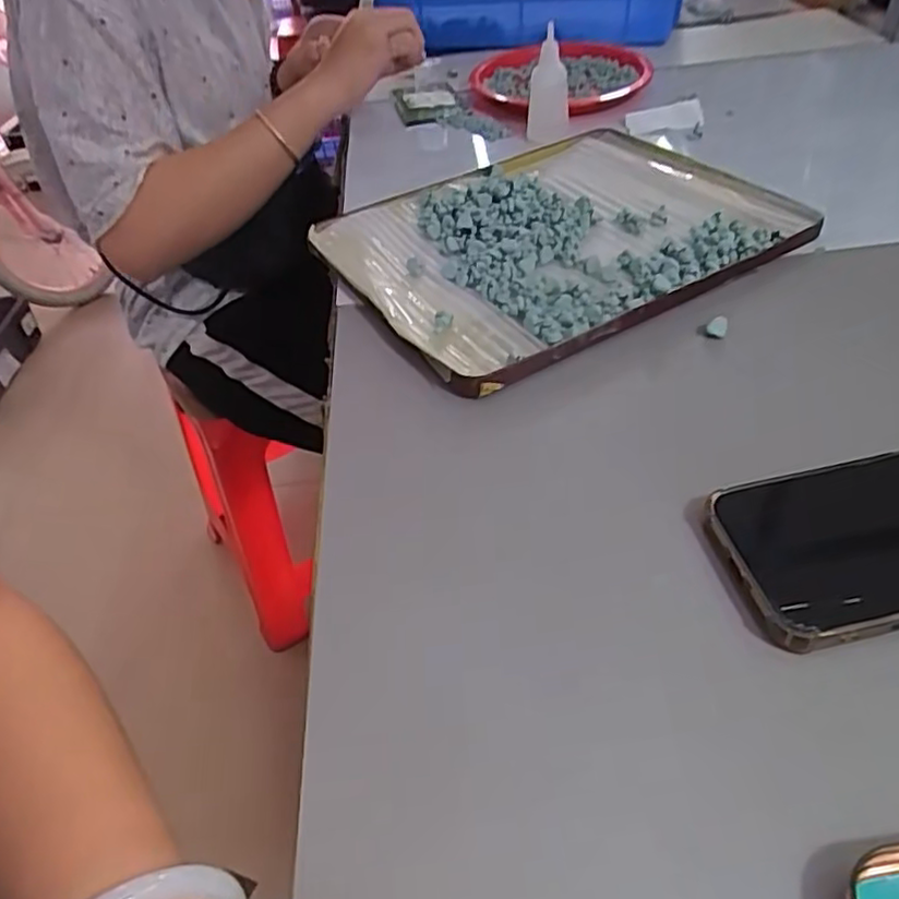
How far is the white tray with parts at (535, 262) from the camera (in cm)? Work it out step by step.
Edges: (441, 380), (806, 205)
Actual span ~ 29.4 cm
Span in pixels = sqrt((806 - 441)**2 + (380 - 205)**2) = 405 px
Focal length ~ 710 px
Depth = focal length * actual span / span in pixels = 710 * 29.4 / 405 = 51.5 cm
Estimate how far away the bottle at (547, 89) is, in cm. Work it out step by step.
Edges: (549, 22), (549, 142)
Actual span ~ 10.8 cm
Span in pixels = 142 - 22 = 120 px
Depth = focal length * actual span / span in pixels = 710 * 10.8 / 120 = 63.9 cm
